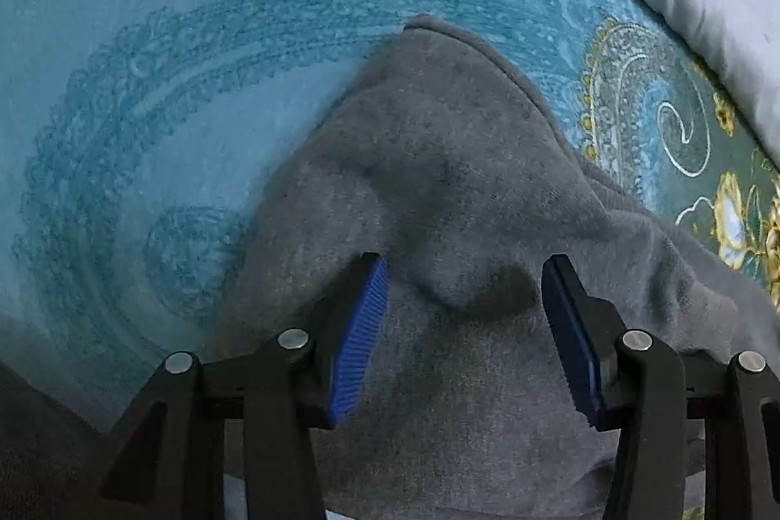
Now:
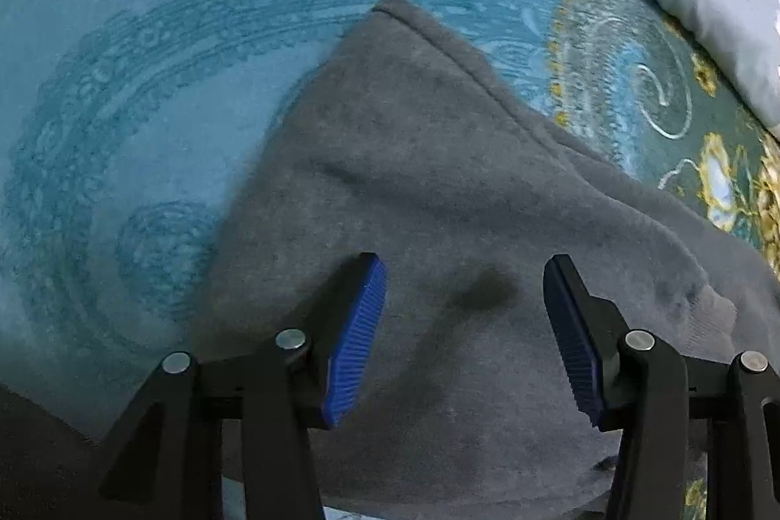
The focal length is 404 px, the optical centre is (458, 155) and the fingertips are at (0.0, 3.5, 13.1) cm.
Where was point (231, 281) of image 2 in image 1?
[252, 281]
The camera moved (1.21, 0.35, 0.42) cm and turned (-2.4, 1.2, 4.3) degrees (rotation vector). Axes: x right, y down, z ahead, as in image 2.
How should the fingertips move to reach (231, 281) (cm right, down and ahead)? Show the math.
Match in image 1: (252, 281)
Lens distortion: too large to triangulate
Depth by eye ~ 12.2 cm
Right of the camera ~ -8.1 cm
Down from the camera ~ 4.5 cm
Offset = (right, down, depth) - fingertips = (-8.1, 4.5, 12.2) - (0.0, 3.5, 13.1) = (-8.1, 1.0, -0.9) cm
Between the fingers? no
